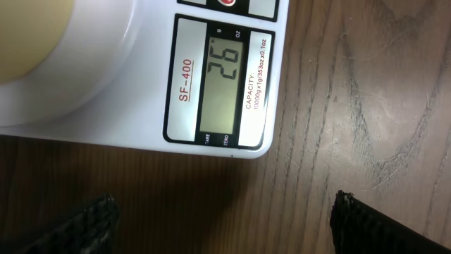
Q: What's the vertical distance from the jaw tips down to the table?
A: 5.4 centimetres
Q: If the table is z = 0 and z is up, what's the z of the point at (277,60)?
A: 1.5 centimetres
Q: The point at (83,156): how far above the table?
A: 0.0 centimetres
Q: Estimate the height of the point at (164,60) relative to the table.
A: 2.3 centimetres
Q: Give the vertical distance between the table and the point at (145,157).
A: 0.0 centimetres
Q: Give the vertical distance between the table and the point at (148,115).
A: 2.3 centimetres
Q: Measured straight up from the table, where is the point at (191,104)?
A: 2.1 centimetres
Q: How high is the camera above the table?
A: 14.7 centimetres
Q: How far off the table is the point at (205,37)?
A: 2.0 centimetres
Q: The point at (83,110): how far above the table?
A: 2.5 centimetres
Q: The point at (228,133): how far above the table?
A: 1.8 centimetres
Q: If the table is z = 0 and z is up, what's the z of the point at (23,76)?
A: 3.9 centimetres
